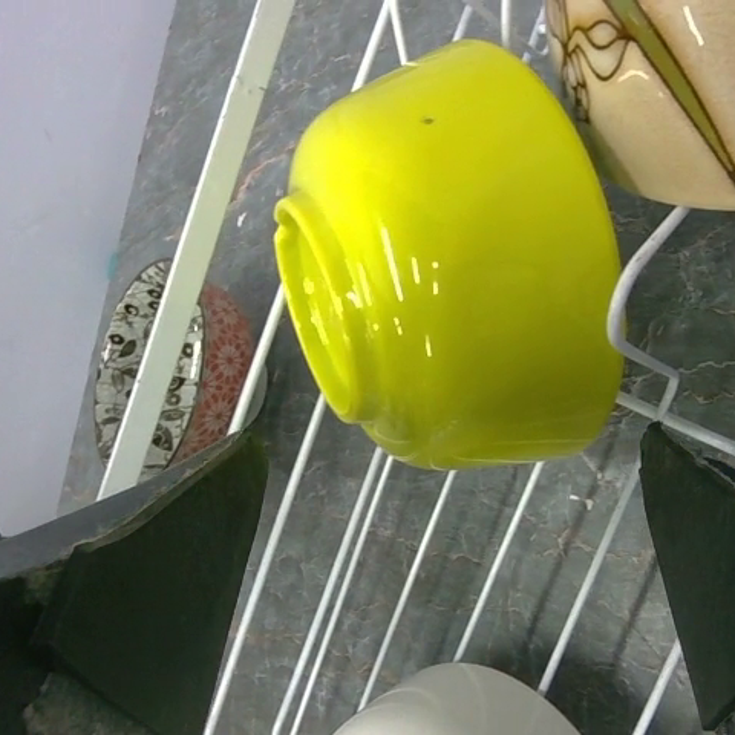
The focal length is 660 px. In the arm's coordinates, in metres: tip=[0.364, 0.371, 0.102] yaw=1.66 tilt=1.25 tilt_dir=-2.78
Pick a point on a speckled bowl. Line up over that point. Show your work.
Speckled bowl: pixel (215, 359)
Where the gripper would land: (450, 444)
Offset right in the picture ≈ -0.174 m
Offset up in the picture ≈ 0.061 m
Picture right, in the arm's axes = (cos(yaw), sin(yaw)) = (cos(1.66), sin(1.66)) = (-0.089, 0.996)
Picture up, in the arm's axes = (-sin(yaw), cos(yaw)) = (-0.996, -0.089)
Move = offset right × picture right + offset up × picture up = -0.174 × (-0.089, 0.996) + 0.061 × (-0.996, -0.089) = (-0.045, -0.179) m
Target = tip + move = (0.364, 0.371) + (-0.045, -0.179) = (0.319, 0.192) m
Distance to move = √((-0.045)² + (-0.179)²) = 0.185 m
Lined up before moving (within 0.02 m)? 0.185 ≥ 0.02, so no
